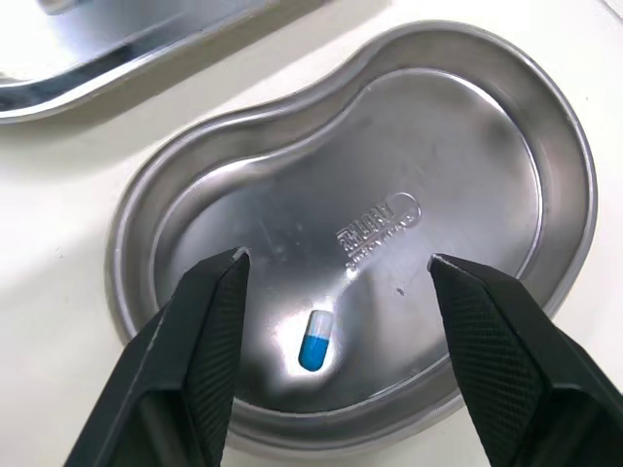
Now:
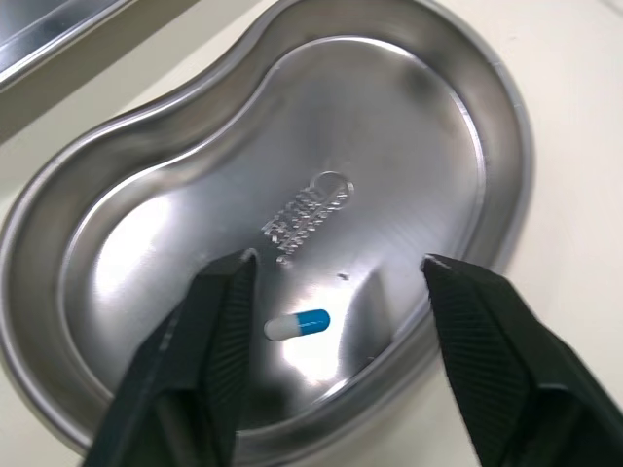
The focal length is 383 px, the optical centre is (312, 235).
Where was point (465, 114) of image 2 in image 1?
[532, 163]
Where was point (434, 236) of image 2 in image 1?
hidden
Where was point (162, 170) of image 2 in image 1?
[256, 164]
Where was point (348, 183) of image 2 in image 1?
[419, 208]
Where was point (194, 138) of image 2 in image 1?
[288, 140]
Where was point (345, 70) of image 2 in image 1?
[429, 102]
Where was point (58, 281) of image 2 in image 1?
[154, 248]
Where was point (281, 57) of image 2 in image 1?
[375, 80]
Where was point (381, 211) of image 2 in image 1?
[443, 238]
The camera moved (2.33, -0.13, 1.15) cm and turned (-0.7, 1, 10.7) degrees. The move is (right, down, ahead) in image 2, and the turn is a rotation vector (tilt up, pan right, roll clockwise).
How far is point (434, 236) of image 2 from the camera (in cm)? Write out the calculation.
Same point in image 1: hidden, so can't triangulate
Estimated depth ≈ 14.2 cm
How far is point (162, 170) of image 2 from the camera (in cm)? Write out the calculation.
Same point in image 1: (256, 164)
Lens distortion: small
Corrected for the turn = (256, 164) rotated by (0.7, -1, -10.7) degrees = (236, 171)
Parallax in x = 236 − 162 = 74 px
Pixels from centre = 236 − 312 = -76 px
Depth = (focal length × move right − pixels from centre × move ahead) / parallax = (383 × 2.33 − (-76) × 1.15) / 74 = (892.39 − (-87.4)) / 74 = 979.79 / 74 = 13.2 cm
